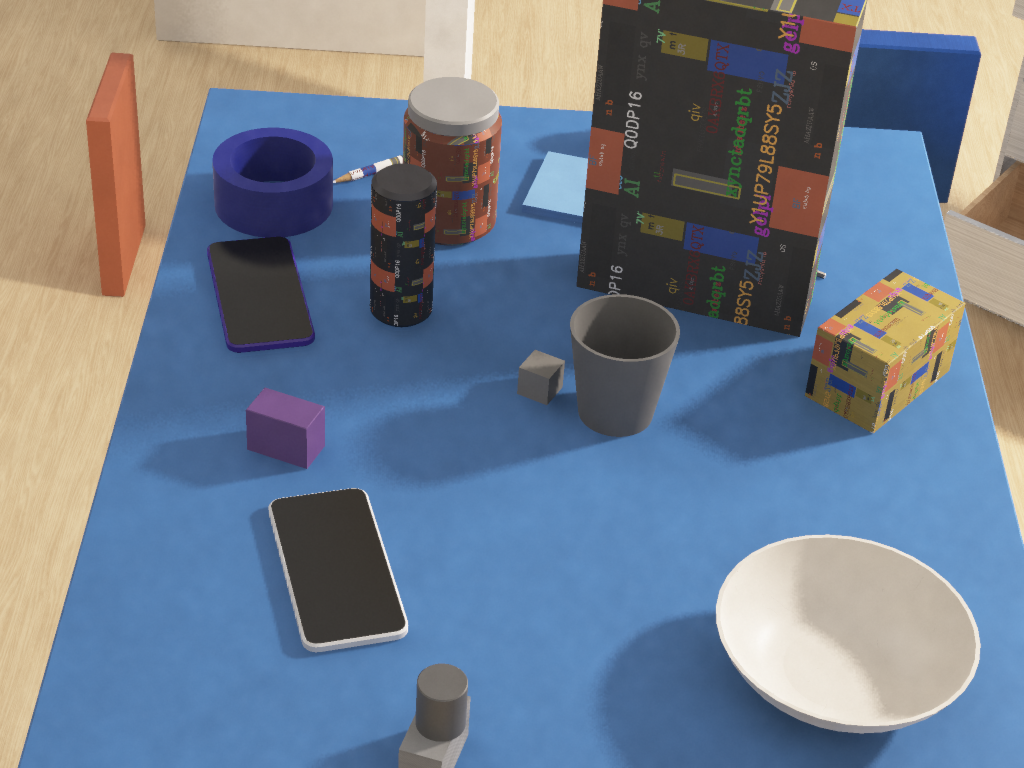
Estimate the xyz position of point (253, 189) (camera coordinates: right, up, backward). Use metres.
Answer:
(-0.226, 0.170, -1.748)

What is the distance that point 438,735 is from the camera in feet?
4.204

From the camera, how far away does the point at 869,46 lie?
3148mm

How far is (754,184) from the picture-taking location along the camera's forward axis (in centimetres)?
162.7

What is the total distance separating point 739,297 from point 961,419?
0.212 m

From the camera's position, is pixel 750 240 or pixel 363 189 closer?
pixel 750 240

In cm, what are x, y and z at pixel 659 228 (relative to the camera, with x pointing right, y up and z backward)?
(12.4, 13.0, -168.0)

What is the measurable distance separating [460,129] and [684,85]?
8.41 inches

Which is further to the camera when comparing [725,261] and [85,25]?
[85,25]

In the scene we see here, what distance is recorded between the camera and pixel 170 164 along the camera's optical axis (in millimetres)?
3295

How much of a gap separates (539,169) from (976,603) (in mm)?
638

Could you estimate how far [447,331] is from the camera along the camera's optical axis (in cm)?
168.4

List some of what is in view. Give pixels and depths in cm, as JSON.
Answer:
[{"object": "box", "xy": [884, 350], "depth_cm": 157.8}, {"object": "cup", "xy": [619, 382], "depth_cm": 154.3}]

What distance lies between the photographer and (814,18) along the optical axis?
1524 millimetres

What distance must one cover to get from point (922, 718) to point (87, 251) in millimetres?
2049

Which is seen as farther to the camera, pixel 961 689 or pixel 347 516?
pixel 347 516

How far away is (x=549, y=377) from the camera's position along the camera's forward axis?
1600 millimetres

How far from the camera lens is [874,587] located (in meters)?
1.441
